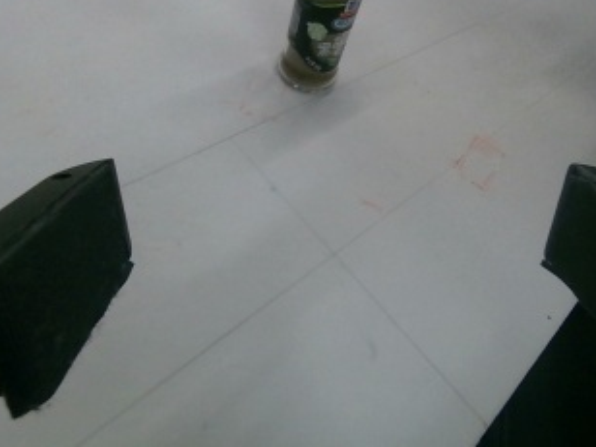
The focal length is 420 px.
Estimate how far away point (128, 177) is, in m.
0.21
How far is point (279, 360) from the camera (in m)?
0.19
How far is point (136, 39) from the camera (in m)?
0.27
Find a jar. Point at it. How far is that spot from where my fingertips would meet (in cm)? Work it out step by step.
Where the fingertips would meet: at (330, 196), depth: about 10.8 cm
Jar: at (327, 2), depth: about 22.6 cm
Ahead = object depth - fingertip depth = 22.6 - 10.8 = 11.8 cm
Right of the fingertips: about 0.4 cm
Down from the fingertips: about -11.0 cm
Distance = sqrt(ahead^2 + right^2 + down^2) = sqrt(11.8^2 + 0.4^2 + (-11.0)^2) = 16.1 cm
